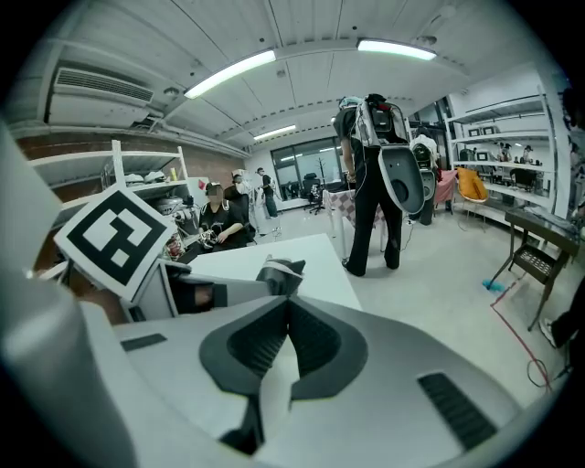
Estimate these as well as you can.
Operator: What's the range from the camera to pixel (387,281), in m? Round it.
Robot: Pixel (387,281) sits about 1.10 m away.
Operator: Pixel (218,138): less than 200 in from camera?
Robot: yes
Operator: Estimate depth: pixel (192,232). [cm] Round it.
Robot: About 190 cm from the camera.
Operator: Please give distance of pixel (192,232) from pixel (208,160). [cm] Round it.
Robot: About 223 cm, straight-line.
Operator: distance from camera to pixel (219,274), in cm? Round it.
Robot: It's roughly 38 cm from the lens.
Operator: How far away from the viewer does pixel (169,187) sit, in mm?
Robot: About 1517 mm from the camera.
